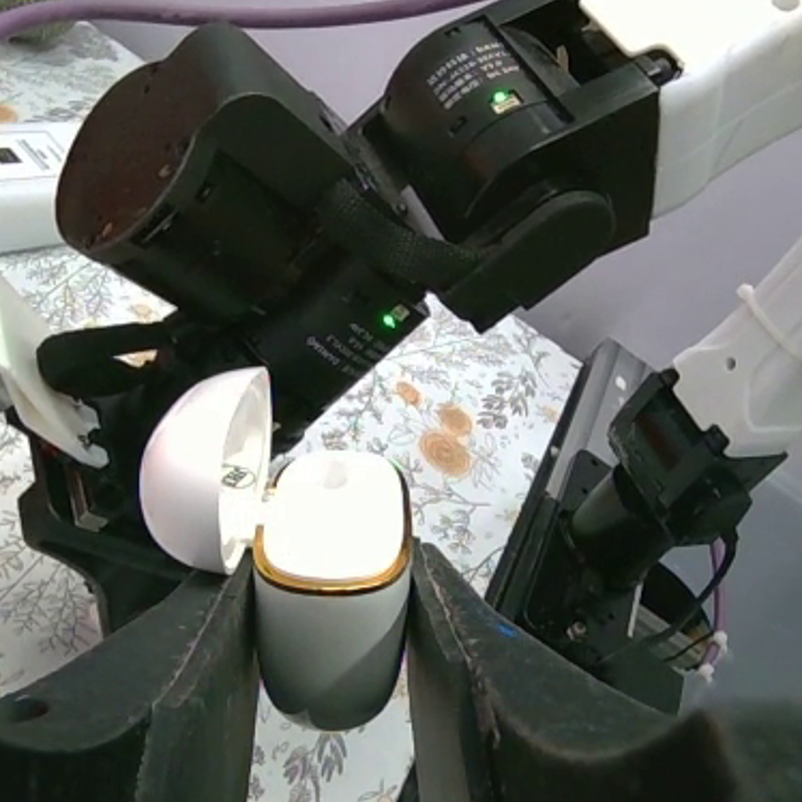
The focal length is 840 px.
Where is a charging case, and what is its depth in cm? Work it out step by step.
Location: (331, 539)
Opposite edges: (192, 388), (398, 673)
Apparent size = sqrt((398 - 192)**2 + (673 - 388)**2) = 352 px
Physical size ~ 5.2 cm
Distance from the camera = focal length * physical size / apparent size = 840 * 5.2 / 352 = 12.4 cm
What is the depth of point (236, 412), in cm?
12.7
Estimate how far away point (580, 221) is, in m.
0.236
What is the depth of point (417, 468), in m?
0.556
